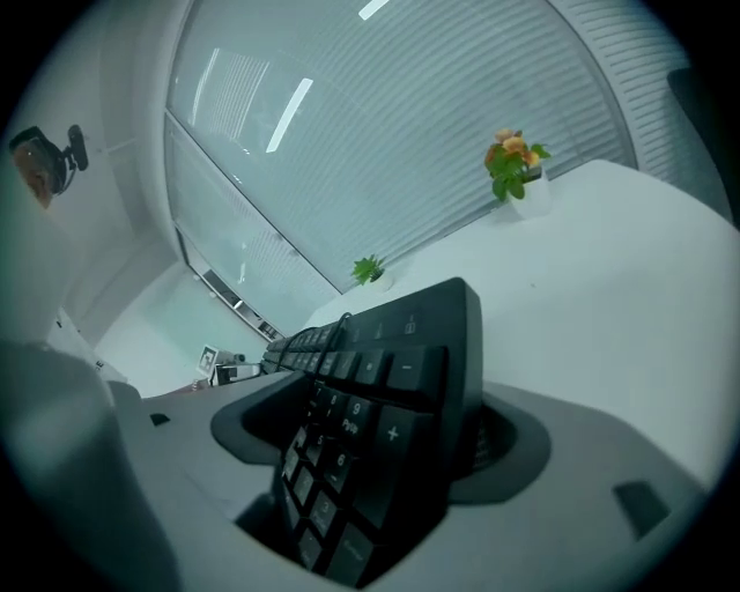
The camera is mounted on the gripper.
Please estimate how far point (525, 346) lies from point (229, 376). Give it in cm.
45.2cm

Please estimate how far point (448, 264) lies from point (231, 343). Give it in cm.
251.5cm

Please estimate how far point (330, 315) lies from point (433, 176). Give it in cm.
59.6cm

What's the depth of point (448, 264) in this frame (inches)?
14.1in

